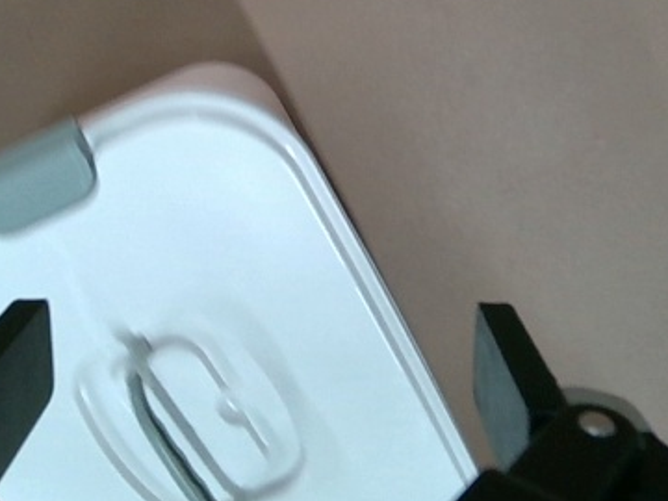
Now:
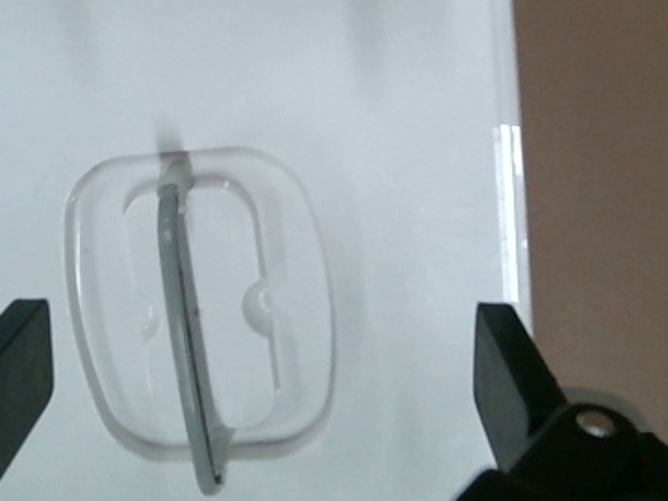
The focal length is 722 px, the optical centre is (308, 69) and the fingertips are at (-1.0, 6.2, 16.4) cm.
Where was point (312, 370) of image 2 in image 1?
[284, 432]
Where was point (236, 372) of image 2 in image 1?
[232, 451]
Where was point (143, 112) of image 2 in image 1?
[97, 320]
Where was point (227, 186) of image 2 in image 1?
[175, 345]
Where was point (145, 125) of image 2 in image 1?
[102, 327]
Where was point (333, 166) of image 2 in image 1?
[241, 310]
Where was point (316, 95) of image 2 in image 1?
[210, 273]
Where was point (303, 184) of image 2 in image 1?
[227, 328]
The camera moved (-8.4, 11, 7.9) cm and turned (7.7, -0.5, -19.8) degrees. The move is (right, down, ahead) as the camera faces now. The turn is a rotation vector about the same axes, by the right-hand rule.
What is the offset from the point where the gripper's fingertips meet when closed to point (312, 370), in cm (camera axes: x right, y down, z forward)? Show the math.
In image 1: (284, 432)
Lens distortion: small
Without the rotation = (284, 432) rotated by (-7.7, 0.5, 19.8) degrees = (140, 529)
Disparity in x = 140 - 312 = -172 px
Pixels from centre = 140 - 308 = -168 px
Depth = (focal length · move right - pixels from centre · move ahead) / disparity = (722 · (-8.4) - (-168) · 7.9) / (-172) = (-6064.8 - (-1327.2)) / (-172) = -4737.6 / (-172) = 27.5 cm
Right of the camera = (x - centre x) · depth / focal length = (312 - 308) · 27.5 / 722 = 0.2 cm
Down from the camera = (y - centre y) · depth / focal length = (370 - 69) · 27.5 / 722 = 11.5 cm
From the fingertips = (right, down, depth) - fingertips = (0.2, 11.5, 27.5) - (-1.0, 6.2, 16.4) = (1.2, 5.3, 11.1) cm
Between the fingers? no
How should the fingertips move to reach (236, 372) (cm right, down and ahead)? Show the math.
In image 1: (232, 451)
Lens distortion: small
Without the rotation = (232, 451) rotated by (-7.7, 0.5, 19.8) degrees = (80, 530)
Disparity in y = 530 - 372 = 158 px
Pixels from centre = 530 - 69 = 461 px
Depth = (focal length · move down - pixels from centre · move ahead) / disparity = (722 · 11 - 461 · 7.9) / 158 = (7942 - 3641.9) / 158 = 4300.1 / 158 = 27.2 cm
Right of the camera = (x - centre x) · depth / focal length = (236 - 308) · 27.2 / 722 = -2.7 cm
Down from the camera = (y - centre y) · depth / focal length = (372 - 69) · 27.2 / 722 = 11.4 cm
From the fingertips = (right, down, depth) - fingertips = (-2.7, 11.4, 27.2) - (-1.0, 6.2, 16.4) = (-1.7, 5.2, 10.8) cm
Between the fingers? no
